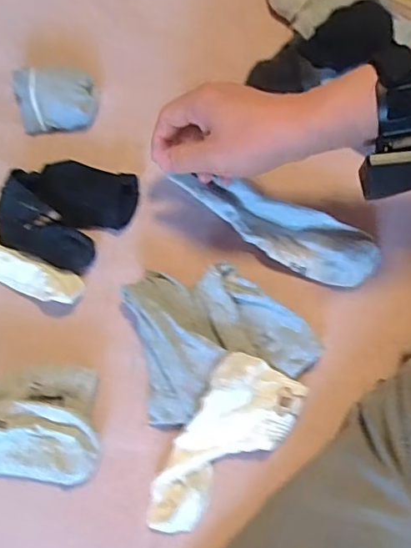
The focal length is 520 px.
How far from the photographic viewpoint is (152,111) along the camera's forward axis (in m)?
0.598

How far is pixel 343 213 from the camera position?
55.8 cm

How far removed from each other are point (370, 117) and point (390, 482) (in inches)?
11.06

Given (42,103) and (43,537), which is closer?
(43,537)

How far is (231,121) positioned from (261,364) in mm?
216

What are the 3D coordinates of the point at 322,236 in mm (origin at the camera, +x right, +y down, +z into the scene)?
(117, -36, 528)

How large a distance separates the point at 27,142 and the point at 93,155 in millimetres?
75

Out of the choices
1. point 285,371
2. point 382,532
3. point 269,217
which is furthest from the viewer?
point 269,217

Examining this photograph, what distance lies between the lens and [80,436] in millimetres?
438

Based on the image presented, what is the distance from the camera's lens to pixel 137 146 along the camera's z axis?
574 millimetres

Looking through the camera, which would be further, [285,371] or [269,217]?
[269,217]

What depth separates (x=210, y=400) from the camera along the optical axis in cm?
45.1

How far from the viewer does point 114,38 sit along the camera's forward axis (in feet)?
2.096

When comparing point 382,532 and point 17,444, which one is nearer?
point 382,532

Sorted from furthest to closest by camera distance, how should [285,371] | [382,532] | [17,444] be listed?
1. [285,371]
2. [17,444]
3. [382,532]

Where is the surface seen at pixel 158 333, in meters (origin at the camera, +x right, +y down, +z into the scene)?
(-0.042, 0.054, 0.463)

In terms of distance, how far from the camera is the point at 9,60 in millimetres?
630

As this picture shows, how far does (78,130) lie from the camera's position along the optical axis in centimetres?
58.6

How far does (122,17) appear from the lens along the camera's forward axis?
656 millimetres

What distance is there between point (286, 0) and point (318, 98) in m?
0.298

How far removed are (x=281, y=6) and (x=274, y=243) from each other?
0.319 m

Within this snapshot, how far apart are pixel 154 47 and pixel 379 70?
33.8cm

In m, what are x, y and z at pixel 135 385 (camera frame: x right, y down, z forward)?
(-0.067, 0.107, 0.484)
